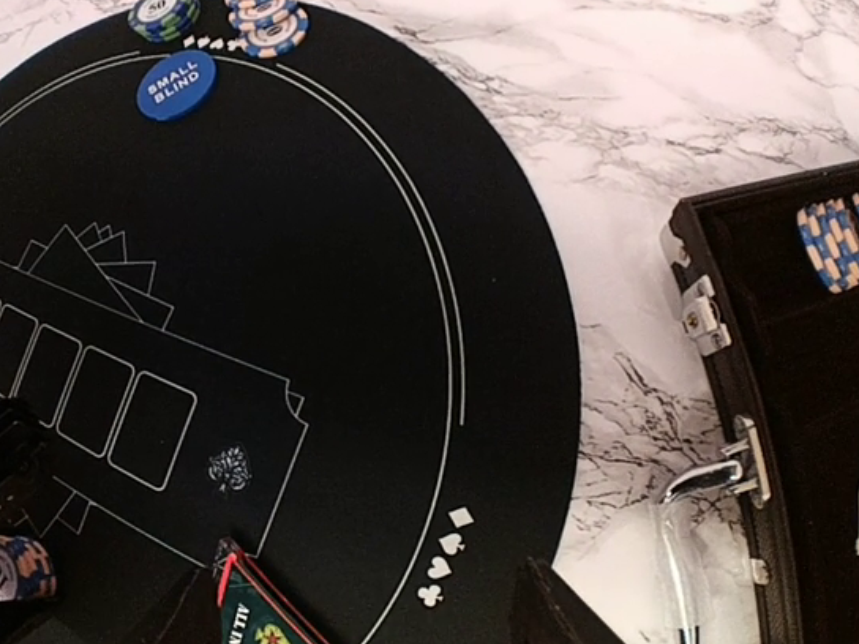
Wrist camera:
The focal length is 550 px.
In image coordinates where y increases downward, which object has the smaller y value: the red-edged black triangle or the blue disc?
The blue disc
Which of the gripper's sides, left or right, faces away from the blue disc from the wrist camera's view?
Right
If the photo were read like a map with north at the top, which of the red-edged black triangle or the blue disc would be further north?
The blue disc
If the gripper and the blue disc were listed in the camera's left-to-right order, would the blue disc come last?
No
Cutting the print down the middle and keeping only the right piece, would you still have most of the red-edged black triangle?
No
